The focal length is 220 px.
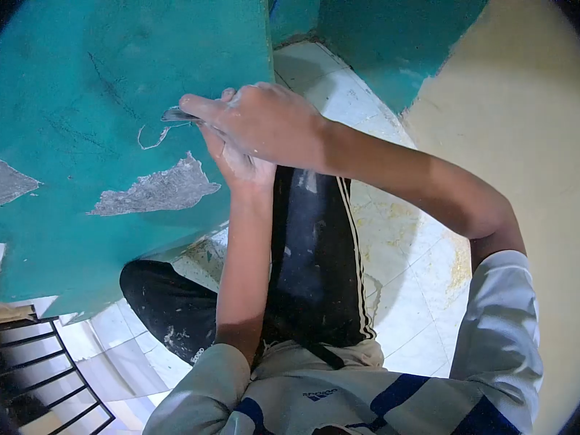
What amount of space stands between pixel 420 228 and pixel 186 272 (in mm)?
946

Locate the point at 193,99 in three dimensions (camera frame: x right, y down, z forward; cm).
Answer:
(-8.2, -10.2, 16.0)

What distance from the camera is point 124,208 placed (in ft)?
0.927

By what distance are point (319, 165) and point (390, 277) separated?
0.722m

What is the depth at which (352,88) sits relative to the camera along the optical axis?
883mm

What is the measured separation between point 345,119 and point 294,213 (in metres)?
0.647

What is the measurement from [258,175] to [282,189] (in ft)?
0.513

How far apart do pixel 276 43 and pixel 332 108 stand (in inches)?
20.01

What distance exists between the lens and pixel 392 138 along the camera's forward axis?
0.854m

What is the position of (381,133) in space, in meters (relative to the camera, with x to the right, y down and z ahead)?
(0.391, -0.360, 0.855)

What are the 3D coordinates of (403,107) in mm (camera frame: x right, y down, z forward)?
(482, -470, 778)

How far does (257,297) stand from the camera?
315mm

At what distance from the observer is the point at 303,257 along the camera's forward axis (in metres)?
0.397

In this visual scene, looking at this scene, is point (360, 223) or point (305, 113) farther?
point (360, 223)

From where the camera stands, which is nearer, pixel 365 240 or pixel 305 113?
pixel 305 113

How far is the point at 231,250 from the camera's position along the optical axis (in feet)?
0.953

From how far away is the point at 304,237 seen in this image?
39.6 cm

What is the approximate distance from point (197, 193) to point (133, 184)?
0.564 feet

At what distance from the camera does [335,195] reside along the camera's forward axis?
0.402 m

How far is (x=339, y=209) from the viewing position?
1.308 ft
